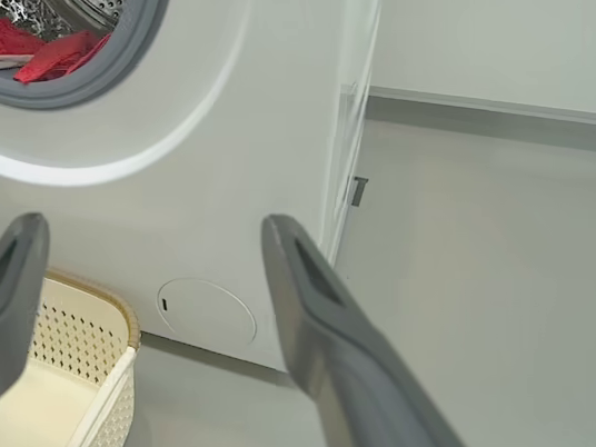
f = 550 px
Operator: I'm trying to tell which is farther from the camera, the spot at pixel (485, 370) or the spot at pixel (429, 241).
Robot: The spot at pixel (429, 241)
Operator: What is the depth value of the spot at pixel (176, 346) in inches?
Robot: Roughly 23.3 inches
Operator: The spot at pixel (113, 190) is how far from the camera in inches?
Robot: Roughly 18.1 inches
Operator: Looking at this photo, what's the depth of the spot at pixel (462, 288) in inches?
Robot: Roughly 28.1 inches
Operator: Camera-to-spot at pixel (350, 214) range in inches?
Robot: Roughly 31.5 inches
